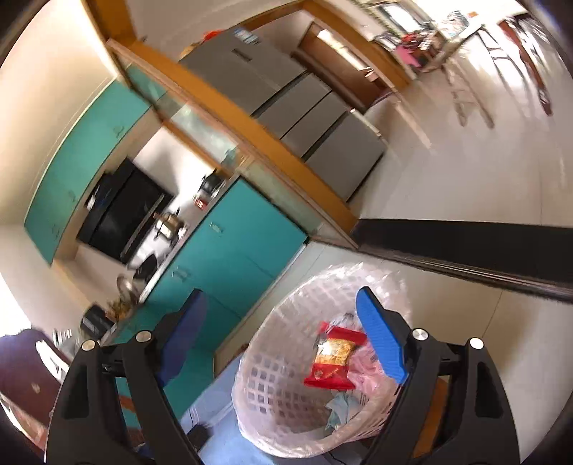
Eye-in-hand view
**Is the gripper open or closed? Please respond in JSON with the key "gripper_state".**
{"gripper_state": "open"}

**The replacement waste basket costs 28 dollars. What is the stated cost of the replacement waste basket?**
28 dollars

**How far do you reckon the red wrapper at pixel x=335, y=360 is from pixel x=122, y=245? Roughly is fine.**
approx. 2.2 m

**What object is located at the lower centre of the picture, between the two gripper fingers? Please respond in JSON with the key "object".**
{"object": "a white basket containing discarded wrappers"}

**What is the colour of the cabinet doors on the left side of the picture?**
Teal green

